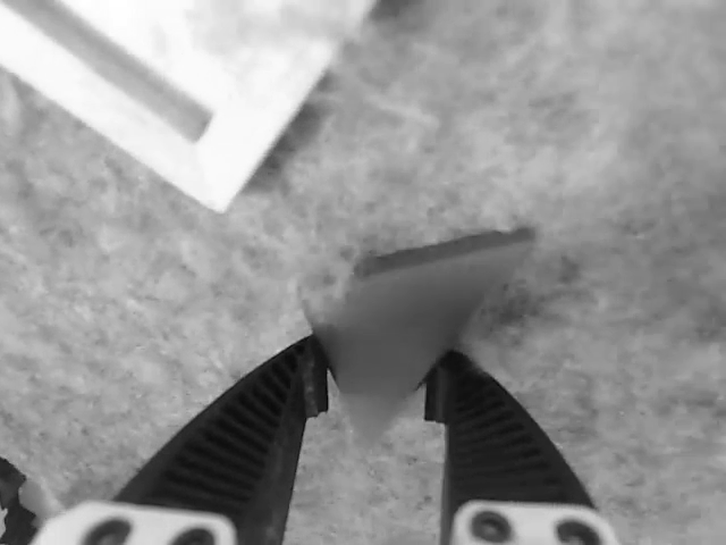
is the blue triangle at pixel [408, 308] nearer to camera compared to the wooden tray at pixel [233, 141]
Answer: No
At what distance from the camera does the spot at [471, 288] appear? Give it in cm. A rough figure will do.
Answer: 10
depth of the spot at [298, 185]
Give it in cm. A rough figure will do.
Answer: 10
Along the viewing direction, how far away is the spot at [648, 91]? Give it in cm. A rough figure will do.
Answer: 8
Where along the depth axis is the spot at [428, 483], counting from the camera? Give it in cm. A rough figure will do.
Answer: 14
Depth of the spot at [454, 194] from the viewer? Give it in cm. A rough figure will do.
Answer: 10
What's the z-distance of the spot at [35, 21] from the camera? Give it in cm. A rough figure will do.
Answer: 8
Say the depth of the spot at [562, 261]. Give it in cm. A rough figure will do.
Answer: 10
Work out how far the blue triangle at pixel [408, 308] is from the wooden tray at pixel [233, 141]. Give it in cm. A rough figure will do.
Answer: 5
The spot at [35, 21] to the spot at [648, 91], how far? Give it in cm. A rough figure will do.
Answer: 10
